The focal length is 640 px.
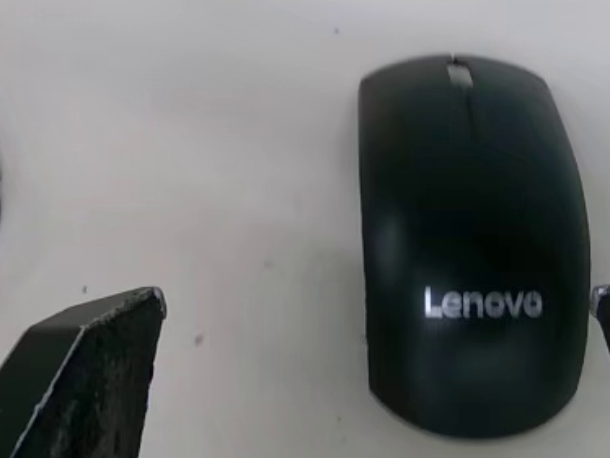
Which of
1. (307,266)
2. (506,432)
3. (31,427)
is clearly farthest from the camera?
(307,266)

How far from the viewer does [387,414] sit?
0.511 ft

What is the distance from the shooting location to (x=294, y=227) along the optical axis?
18.1 centimetres

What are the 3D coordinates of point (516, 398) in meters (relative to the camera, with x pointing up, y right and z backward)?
(-0.038, 0.047, -0.140)

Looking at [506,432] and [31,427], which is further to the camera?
[506,432]

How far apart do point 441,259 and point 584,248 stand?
3.6 centimetres

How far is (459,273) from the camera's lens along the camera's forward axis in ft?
0.475

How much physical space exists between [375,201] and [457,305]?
0.111 feet

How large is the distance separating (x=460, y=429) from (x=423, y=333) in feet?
0.077

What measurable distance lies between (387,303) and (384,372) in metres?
0.016

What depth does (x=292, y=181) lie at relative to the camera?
0.188m

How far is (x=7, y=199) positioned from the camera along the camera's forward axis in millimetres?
195

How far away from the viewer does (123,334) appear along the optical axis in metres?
0.082

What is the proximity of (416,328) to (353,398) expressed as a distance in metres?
0.027

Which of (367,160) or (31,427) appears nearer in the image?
(31,427)

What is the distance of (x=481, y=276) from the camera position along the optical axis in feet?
0.471

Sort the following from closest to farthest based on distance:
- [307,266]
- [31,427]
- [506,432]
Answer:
[31,427] < [506,432] < [307,266]

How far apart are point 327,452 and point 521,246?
66 mm

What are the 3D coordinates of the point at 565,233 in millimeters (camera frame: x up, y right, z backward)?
(-1, 61, -149)

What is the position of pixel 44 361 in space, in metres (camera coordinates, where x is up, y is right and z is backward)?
(-0.014, -0.027, -0.067)

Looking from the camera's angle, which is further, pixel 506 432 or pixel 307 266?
pixel 307 266

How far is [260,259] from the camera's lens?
175 mm

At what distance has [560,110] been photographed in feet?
0.639
